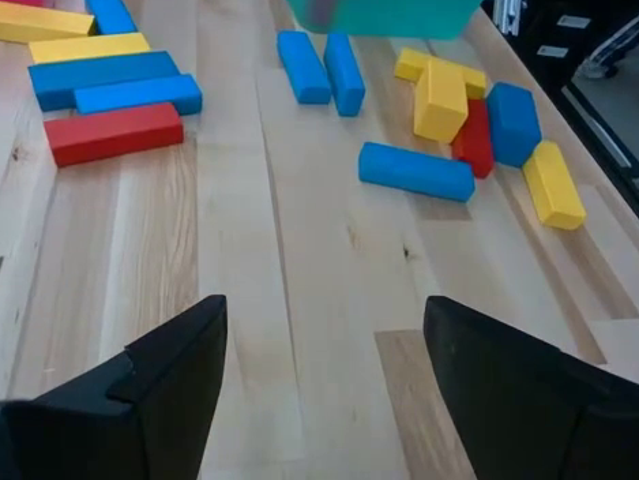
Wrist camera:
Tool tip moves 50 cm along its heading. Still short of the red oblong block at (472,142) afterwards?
No.
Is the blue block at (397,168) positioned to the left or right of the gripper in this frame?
The lateral correction needed for the blue block at (397,168) is to the right.
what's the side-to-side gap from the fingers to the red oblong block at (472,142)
I need to move sideways to line up with the red oblong block at (472,142), and the move is 12.0 cm to the right.
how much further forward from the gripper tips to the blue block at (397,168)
Counting only the direction the gripper points, the blue block at (397,168) is ahead of the jaw tips by 18.6 cm.
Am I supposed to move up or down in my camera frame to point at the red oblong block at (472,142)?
In this camera frame, the fingers aim at the red oblong block at (472,142) once they move up.
